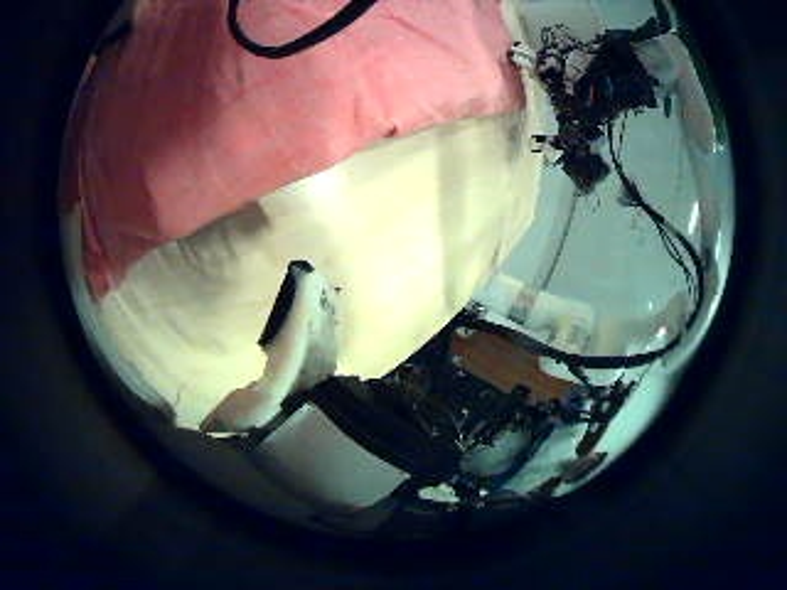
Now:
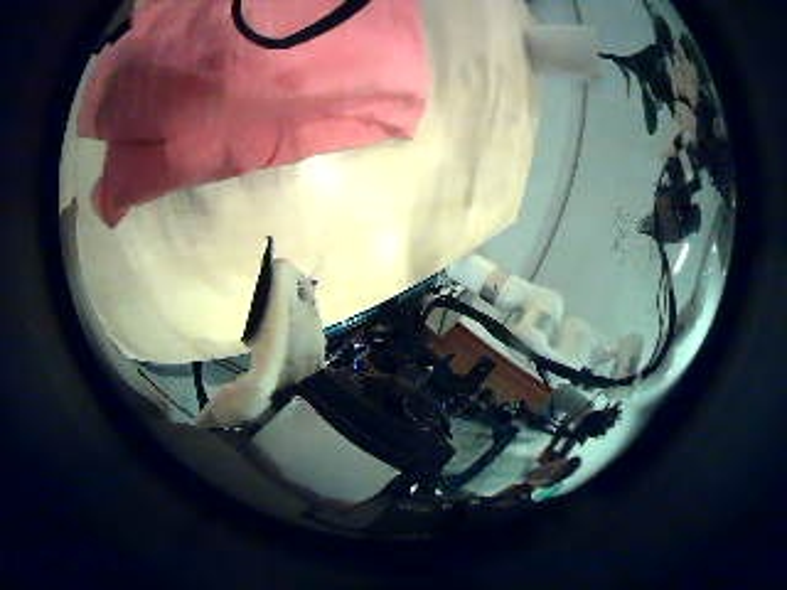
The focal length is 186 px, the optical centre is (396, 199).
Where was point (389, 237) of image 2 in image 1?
[407, 308]
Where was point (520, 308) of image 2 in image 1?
[552, 327]
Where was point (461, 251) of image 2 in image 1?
[485, 278]
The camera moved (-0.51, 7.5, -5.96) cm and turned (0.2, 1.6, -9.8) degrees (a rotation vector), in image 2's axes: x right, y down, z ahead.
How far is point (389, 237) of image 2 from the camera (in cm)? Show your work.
Same point in image 1: (407, 308)
Lens distortion: too large to triangulate
Depth by eye ≈ 25.6 cm
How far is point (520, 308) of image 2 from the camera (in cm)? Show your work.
Same point in image 1: (552, 327)
Lens distortion: too large to triangulate
Depth by eye ≈ 32.6 cm
